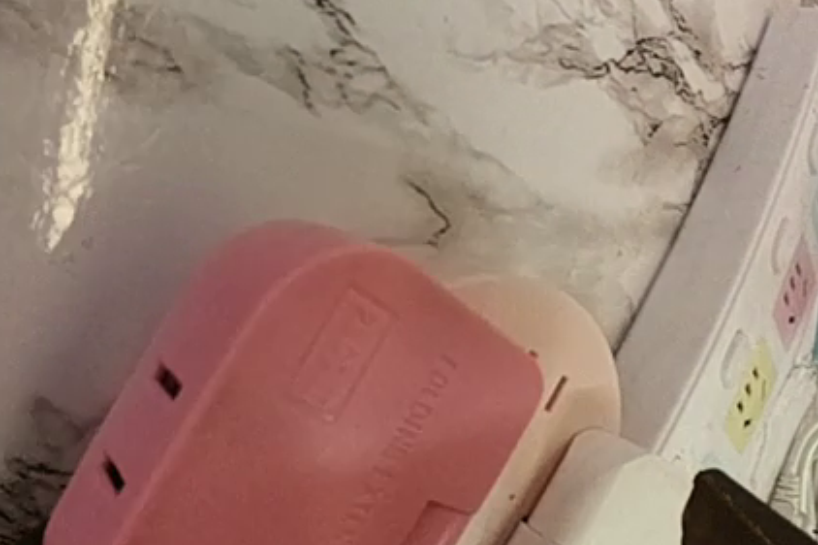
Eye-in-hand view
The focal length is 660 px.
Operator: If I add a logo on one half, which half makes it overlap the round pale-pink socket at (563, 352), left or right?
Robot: Right
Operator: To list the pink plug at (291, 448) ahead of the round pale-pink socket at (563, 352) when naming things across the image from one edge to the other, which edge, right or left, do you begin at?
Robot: Left
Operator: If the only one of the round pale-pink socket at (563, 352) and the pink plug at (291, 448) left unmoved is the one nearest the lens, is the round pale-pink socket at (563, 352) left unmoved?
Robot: No
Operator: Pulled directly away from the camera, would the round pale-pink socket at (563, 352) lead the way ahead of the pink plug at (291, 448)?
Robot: Yes
